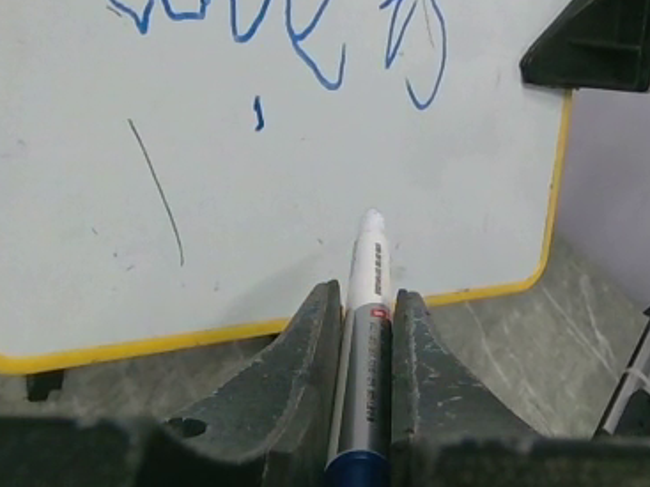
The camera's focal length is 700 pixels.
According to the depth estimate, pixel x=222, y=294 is 27.4 centimeters from the camera.
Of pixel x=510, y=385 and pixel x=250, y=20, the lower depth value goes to pixel x=250, y=20.
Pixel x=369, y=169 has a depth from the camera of 30.5 centimeters.
